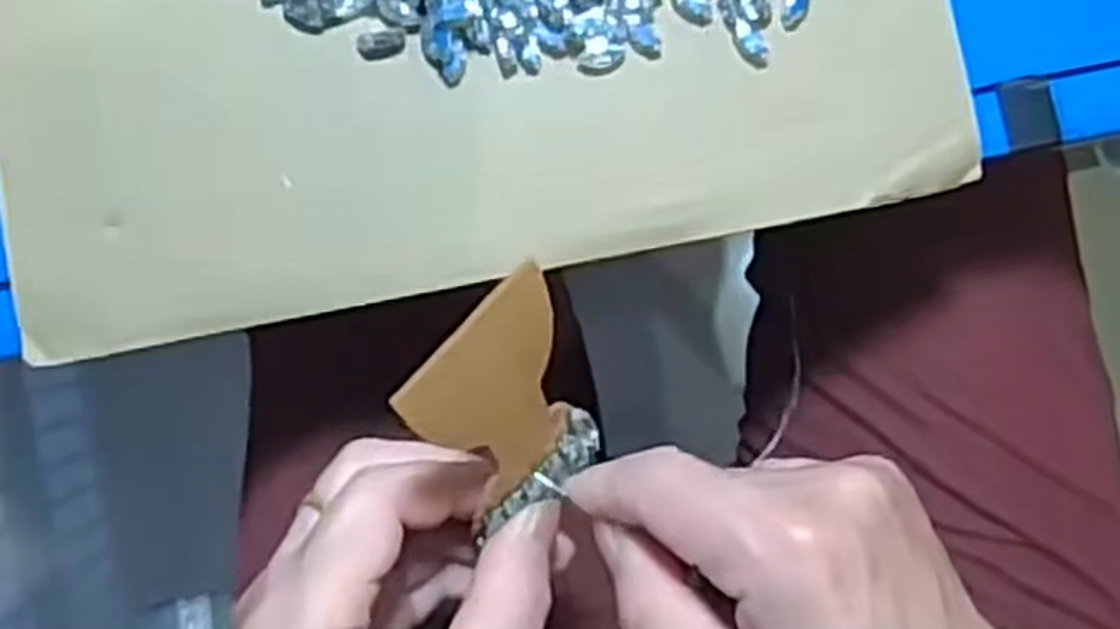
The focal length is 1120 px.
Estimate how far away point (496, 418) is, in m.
0.272
